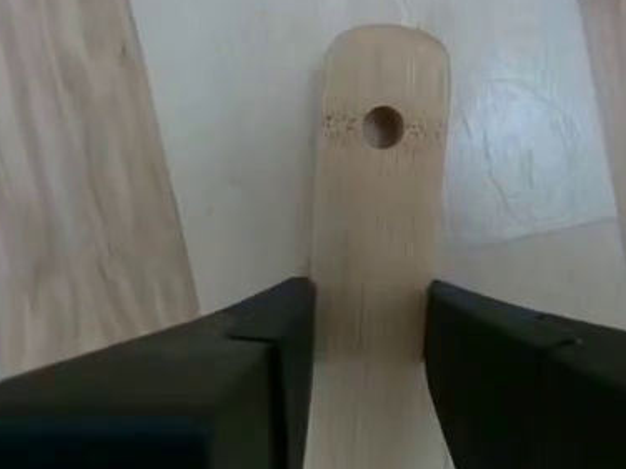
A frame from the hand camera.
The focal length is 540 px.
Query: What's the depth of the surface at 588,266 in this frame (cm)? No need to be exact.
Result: around 10cm
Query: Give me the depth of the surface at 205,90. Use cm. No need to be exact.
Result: around 10cm
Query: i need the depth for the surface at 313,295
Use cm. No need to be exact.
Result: around 10cm
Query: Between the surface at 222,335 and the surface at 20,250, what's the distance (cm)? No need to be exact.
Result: around 6cm
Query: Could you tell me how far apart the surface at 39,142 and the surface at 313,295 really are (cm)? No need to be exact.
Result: around 6cm
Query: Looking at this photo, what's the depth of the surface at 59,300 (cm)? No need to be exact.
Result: around 11cm
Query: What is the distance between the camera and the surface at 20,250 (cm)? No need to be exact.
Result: around 11cm
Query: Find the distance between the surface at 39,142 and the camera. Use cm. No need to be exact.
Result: around 11cm
